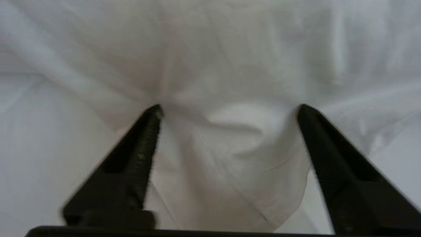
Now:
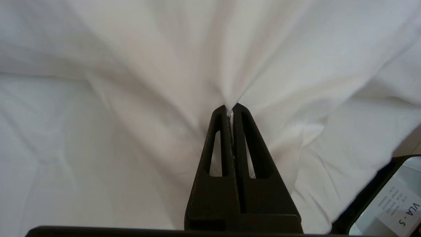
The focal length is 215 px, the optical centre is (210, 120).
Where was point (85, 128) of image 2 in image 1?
out of view
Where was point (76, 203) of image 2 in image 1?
out of view
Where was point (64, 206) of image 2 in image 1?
out of view
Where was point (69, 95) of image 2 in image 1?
out of view
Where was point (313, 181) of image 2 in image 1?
out of view
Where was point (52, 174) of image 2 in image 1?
out of view
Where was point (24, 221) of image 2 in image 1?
out of view
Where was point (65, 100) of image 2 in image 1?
out of view
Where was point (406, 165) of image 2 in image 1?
out of view
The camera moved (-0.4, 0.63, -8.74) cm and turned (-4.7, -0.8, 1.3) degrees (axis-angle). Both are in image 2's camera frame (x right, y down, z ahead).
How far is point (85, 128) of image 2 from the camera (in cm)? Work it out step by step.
Match in image 1: out of view, so can't triangulate
Depth ≈ 23.5 cm
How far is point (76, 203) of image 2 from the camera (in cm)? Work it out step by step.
Match in image 1: out of view, so can't triangulate
Depth ≈ 21.5 cm
